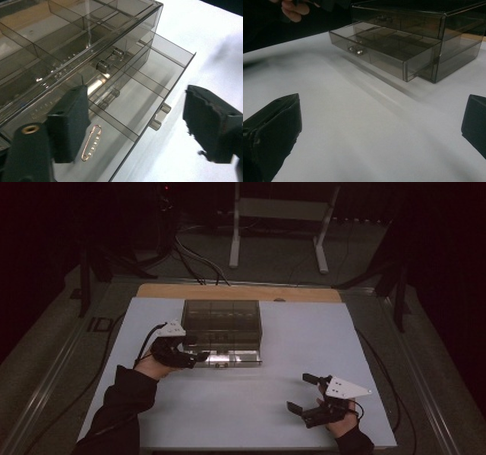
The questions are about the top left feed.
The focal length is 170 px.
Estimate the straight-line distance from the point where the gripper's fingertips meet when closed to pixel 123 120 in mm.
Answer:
115

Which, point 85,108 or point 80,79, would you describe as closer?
point 85,108

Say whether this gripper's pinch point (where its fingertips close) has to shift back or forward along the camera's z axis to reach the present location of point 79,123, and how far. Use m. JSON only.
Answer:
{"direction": "back", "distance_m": 0.027}

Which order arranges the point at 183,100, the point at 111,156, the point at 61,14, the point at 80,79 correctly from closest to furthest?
the point at 80,79, the point at 111,156, the point at 61,14, the point at 183,100

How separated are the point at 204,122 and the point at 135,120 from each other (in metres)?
0.148

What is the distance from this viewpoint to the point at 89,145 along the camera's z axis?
198 millimetres

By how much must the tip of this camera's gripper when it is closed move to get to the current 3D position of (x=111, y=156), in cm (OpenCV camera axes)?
(-2.1, 7.0, 8.1)

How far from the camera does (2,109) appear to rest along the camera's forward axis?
102 millimetres

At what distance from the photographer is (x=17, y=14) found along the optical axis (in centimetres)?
19.2

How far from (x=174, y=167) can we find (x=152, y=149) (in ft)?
0.107

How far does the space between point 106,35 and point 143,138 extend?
13.2 centimetres

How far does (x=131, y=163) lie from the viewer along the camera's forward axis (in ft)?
0.630

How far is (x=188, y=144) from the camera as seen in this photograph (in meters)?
0.214

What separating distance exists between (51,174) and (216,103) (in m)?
0.075

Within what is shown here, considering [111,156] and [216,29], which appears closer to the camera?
[111,156]

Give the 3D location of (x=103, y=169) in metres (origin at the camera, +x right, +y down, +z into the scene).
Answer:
(-0.021, 0.088, 0.185)

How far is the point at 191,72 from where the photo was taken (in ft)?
0.970

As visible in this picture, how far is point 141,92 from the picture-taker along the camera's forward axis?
0.255m

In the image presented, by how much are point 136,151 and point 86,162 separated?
6.0 centimetres

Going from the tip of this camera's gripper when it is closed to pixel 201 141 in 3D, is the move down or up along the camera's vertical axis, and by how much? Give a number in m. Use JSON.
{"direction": "down", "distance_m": 0.019}

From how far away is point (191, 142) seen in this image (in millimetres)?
216

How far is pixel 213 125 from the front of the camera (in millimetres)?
75

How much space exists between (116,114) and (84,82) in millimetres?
88

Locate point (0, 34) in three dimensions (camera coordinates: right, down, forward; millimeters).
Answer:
(-138, -64, 186)

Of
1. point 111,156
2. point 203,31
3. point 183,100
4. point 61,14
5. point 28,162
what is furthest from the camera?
point 203,31

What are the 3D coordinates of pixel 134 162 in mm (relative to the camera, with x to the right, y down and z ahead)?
(15, 84, 193)

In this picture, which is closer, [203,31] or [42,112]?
[42,112]
